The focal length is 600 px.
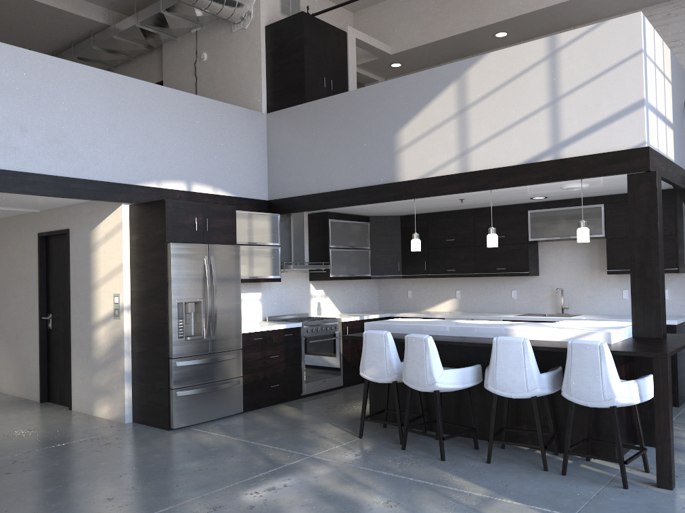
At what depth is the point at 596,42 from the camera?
508 centimetres

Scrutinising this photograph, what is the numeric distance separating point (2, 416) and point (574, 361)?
19.1ft

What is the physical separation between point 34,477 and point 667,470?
14.3ft

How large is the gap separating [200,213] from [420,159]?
2.29m

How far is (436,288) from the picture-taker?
8.67 m

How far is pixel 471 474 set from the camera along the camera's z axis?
418 centimetres

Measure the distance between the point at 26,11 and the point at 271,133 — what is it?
402 cm

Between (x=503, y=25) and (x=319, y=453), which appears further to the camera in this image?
(x=503, y=25)

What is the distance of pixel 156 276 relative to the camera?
5.76 m

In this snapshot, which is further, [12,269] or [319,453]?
[12,269]

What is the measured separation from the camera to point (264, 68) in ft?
25.2

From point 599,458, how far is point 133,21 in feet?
25.6

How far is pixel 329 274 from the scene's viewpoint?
790 cm

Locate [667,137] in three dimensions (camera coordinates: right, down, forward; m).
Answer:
(2.97, -1.09, 5.49)

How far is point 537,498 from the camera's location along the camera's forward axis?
3716 millimetres

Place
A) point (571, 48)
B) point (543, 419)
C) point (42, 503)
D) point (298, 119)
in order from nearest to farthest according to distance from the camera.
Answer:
point (42, 503)
point (543, 419)
point (571, 48)
point (298, 119)

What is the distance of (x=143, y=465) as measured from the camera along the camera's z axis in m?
4.57

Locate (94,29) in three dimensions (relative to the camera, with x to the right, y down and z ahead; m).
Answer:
(-3.69, -3.38, 8.98)

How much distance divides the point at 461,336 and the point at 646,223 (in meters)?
1.74

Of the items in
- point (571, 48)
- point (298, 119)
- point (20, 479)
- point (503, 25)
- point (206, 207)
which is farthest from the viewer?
point (503, 25)

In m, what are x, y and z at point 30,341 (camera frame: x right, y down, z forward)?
(-3.81, 1.04, 7.30)

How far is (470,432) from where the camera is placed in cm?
474

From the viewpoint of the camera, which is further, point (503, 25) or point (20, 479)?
point (503, 25)
